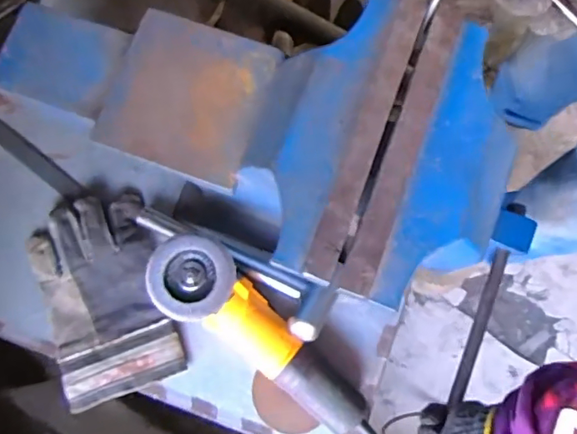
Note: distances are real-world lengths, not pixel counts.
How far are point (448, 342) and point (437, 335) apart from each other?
2.7 centimetres

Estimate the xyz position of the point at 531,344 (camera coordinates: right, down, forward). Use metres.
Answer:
(0.520, 0.272, 1.147)

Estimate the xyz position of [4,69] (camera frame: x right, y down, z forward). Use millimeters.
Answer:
(-288, -149, 544)

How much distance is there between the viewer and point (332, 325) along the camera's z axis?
2.049 ft

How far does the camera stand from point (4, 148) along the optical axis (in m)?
0.71

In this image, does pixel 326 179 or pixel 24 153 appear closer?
pixel 326 179

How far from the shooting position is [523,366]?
3.692 ft

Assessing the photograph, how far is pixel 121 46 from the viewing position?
1.815 ft

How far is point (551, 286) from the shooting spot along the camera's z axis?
1177mm

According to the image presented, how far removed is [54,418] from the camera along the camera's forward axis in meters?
0.93

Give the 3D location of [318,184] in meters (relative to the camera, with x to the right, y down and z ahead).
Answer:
(0.024, -0.026, 0.438)

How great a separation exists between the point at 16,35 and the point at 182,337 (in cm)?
37.6

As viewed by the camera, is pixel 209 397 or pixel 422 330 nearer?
pixel 209 397

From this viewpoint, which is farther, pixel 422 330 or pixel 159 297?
pixel 422 330

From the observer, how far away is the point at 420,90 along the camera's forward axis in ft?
1.42

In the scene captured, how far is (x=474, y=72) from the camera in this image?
17.83 inches

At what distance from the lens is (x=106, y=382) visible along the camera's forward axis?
2.085 ft

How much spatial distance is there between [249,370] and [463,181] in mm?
348

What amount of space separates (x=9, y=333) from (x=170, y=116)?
374 mm

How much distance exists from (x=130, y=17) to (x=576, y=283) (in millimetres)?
1042

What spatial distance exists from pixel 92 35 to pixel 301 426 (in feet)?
1.62

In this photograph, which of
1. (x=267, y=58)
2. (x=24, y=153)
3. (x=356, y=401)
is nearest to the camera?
(x=267, y=58)

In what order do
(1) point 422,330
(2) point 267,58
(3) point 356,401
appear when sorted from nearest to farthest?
(2) point 267,58 → (3) point 356,401 → (1) point 422,330
